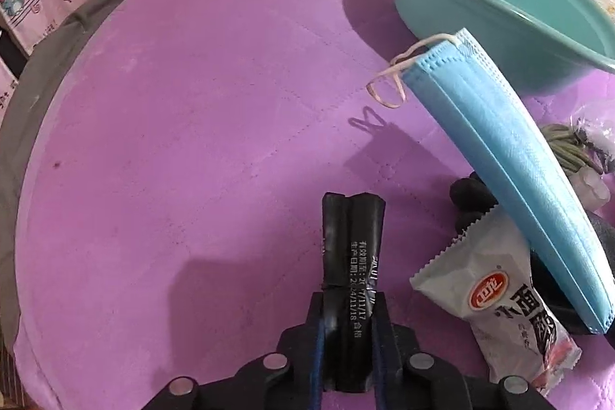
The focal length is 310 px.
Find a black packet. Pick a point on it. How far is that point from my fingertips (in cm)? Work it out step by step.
Where the fingertips would meet: pixel (344, 303), depth ~ 13.1 cm
Black packet: pixel (351, 221), depth ~ 11.6 cm
Ahead = object depth - fingertip depth = 11.6 - 13.1 = -1.5 cm
Right of the fingertips ~ 0.3 cm
Down from the fingertips ~ -3.5 cm
Distance = sqrt(ahead**2 + right**2 + down**2) = sqrt((-1.5)**2 + 0.3**2 + (-3.5)**2) = 3.8 cm
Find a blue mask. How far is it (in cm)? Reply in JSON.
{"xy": [454, 78], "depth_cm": 10.3}
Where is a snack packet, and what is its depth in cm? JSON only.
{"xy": [479, 280], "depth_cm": 13.2}
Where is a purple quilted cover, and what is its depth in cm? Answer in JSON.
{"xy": [198, 130], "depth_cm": 18.4}
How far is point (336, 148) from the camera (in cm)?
19.1
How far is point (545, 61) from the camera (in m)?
0.160
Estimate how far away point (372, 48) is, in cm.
23.0
